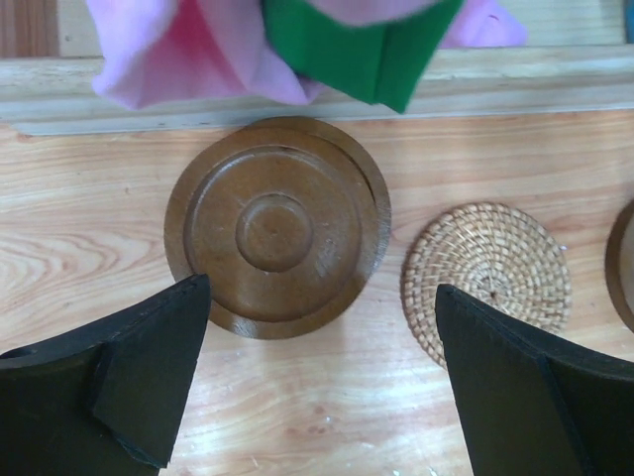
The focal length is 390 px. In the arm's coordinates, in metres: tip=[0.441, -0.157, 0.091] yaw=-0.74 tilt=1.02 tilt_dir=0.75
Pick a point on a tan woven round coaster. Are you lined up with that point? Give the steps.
Tan woven round coaster: pixel (489, 250)
Where the gripper would land if lowered vertically: (309, 291)
Gap right in the picture ≈ 0.112 m
Gap up in the picture ≈ 0.027 m
Picture right, in the arm's axes = (cos(yaw), sin(yaw)) = (cos(-0.74), sin(-0.74)) = (0.738, -0.674)
Picture up, in the arm's axes = (-sin(yaw), cos(yaw)) = (0.674, 0.738)
Move = gap right * picture right + gap up * picture up = 0.112 * (0.738, -0.674) + 0.027 * (0.674, 0.738) = (0.101, -0.056) m
New position = tip + move = (0.441, -0.157) + (0.101, -0.056) = (0.542, -0.213) m
Distance to move = sqrt(0.101^2 + (-0.056)^2) = 0.115 m
Lined up (within 0.02 m)? 0.115 >= 0.02, so no
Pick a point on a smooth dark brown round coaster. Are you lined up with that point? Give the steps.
Smooth dark brown round coaster: pixel (617, 282)
Where the gripper would land if lowered vertically: (309, 291)
Gap right in the picture ≈ 0.196 m
Gap up in the picture ≈ 0.009 m
Picture right, in the arm's axes = (cos(yaw), sin(yaw)) = (cos(-0.74), sin(-0.74)) = (0.738, -0.674)
Picture up, in the arm's axes = (-sin(yaw), cos(yaw)) = (0.674, 0.738)
Move = gap right * picture right + gap up * picture up = 0.196 * (0.738, -0.674) + 0.009 * (0.674, 0.738) = (0.151, -0.125) m
New position = tip + move = (0.441, -0.157) + (0.151, -0.125) = (0.592, -0.282) m
Distance to move = sqrt(0.151^2 + (-0.125)^2) = 0.196 m
Lined up (within 0.02 m)? 0.196 >= 0.02, so no
